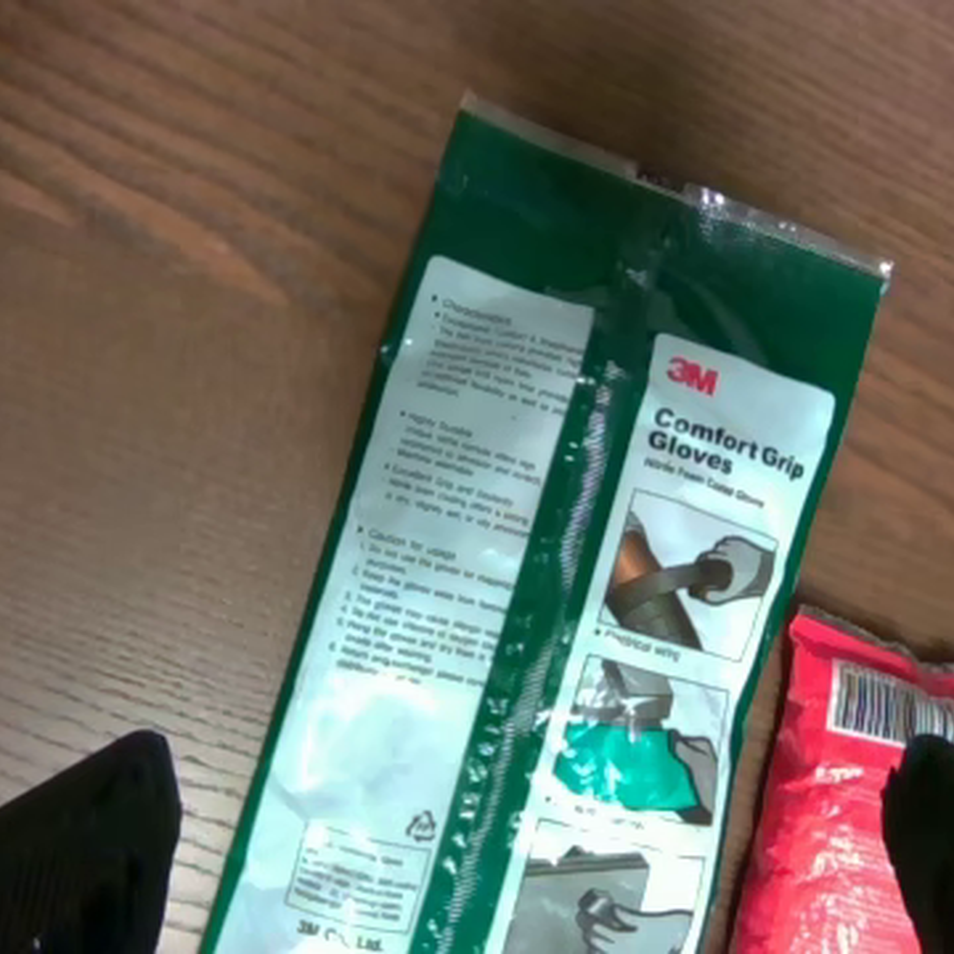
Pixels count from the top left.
Q1. Measure the gap from the fingertips to the green package @ <621, 348>. Report lengths in cm. Roughly is fine.
A1. It measures 17 centimetres.

